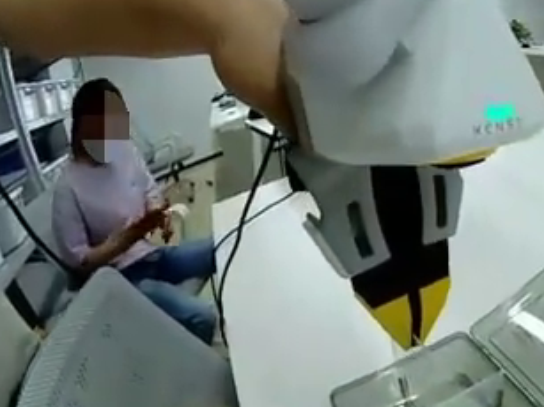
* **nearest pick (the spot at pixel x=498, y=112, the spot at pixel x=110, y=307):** The spot at pixel x=498, y=112
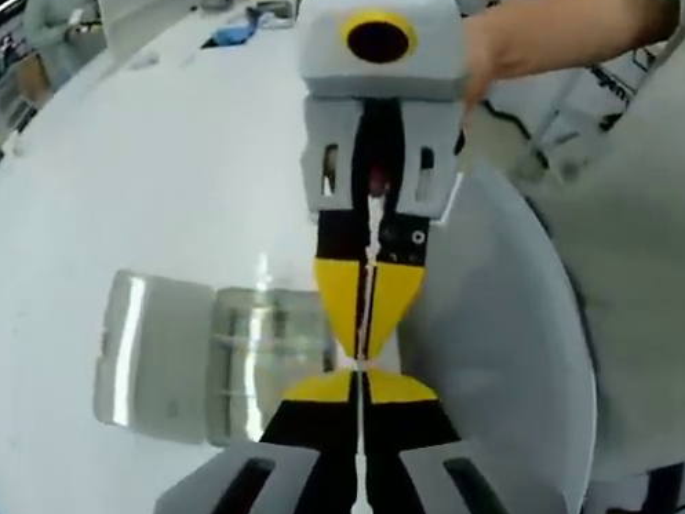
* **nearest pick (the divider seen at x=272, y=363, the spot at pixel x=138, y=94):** The divider seen at x=272, y=363
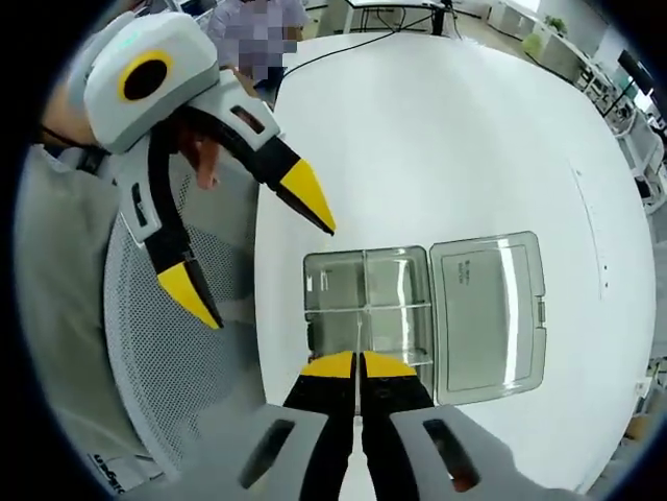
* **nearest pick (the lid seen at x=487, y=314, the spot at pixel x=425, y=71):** The lid seen at x=487, y=314
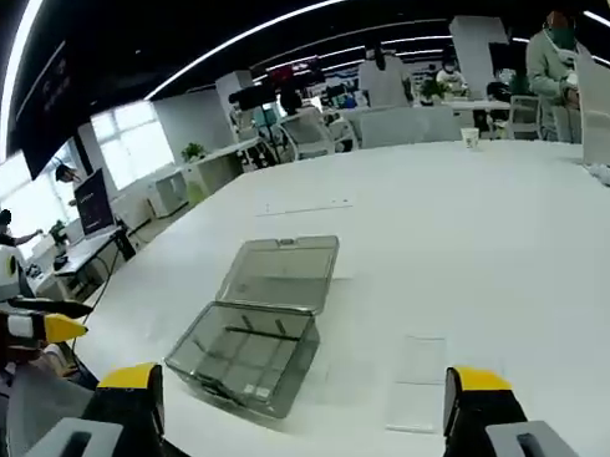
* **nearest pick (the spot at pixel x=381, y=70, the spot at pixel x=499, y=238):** The spot at pixel x=499, y=238
